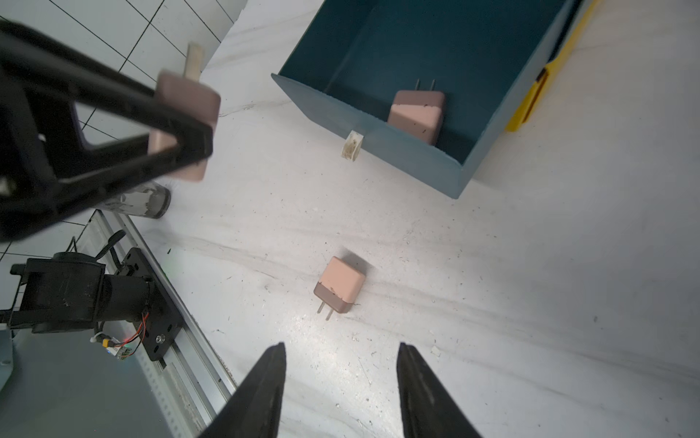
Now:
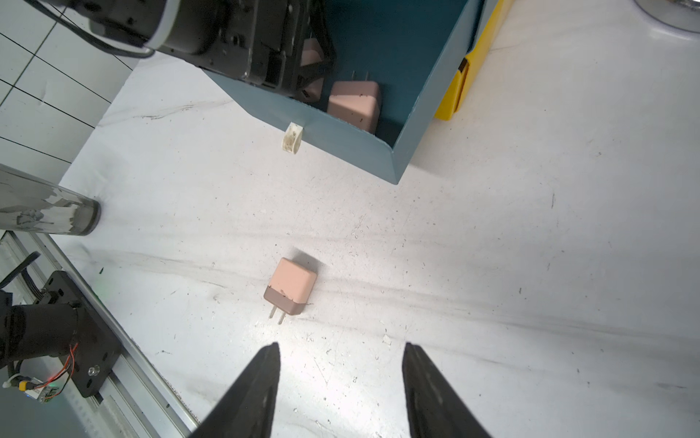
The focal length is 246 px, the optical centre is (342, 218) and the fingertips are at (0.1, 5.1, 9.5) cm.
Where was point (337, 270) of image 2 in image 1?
[386, 274]
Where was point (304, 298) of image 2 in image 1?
[352, 298]
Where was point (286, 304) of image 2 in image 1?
[335, 301]
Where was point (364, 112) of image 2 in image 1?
[427, 123]
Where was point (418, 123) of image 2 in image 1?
[488, 139]
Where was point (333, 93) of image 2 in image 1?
[396, 103]
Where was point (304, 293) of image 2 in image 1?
[352, 293]
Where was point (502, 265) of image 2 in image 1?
[575, 289]
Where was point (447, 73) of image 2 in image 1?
[524, 88]
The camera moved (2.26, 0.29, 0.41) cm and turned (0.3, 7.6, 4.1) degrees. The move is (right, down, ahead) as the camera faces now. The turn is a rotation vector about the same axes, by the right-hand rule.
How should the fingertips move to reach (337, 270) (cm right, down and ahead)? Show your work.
Same point in image 1: (386, 274)
Lens distortion: small
With the camera's turn undone = (386, 274) rotated by (-0.3, -7.6, -4.1) degrees = (357, 272)
Disparity in x = 357 - 337 = 20 px
Pixels from centre = 357 - 342 = 15 px
Depth = (focal length * move right - pixels from centre * move ahead) / disparity = (246 * 2.26 - 15 * 0.41) / 20 = (555.96 - 6.15) / 20 = 549.81 / 20 = 27.5 cm
Right of the camera: about -0.5 cm
Down from the camera: about 5.3 cm
Offset = (right, down, depth) - fingertips = (-0.5, 5.3, 27.5) - (0.1, 5.1, 9.5) = (-0.6, 0.2, 18.0) cm
Between the fingers? no
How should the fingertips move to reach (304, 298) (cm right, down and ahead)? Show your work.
Same point in image 1: (352, 298)
Lens distortion: small
With the camera's turn undone = (352, 298) rotated by (-0.3, -7.6, -4.1) degrees = (325, 300)
Disparity in x = 325 - 304 = 21 px
Pixels from centre = 325 - 342 = -17 px
Depth = (focal length * move right - pixels from centre * move ahead) / disparity = (246 * 2.26 - (-17) * 0.41) / 21 = (555.96 - (-6.97)) / 21 = 562.93 / 21 = 26.8 cm
Right of the camera: about -4.1 cm
Down from the camera: about 8.1 cm
Offset = (right, down, depth) - fingertips = (-4.1, 8.1, 26.8) - (0.1, 5.1, 9.5) = (-4.2, 3.0, 17.3) cm
Between the fingers? no
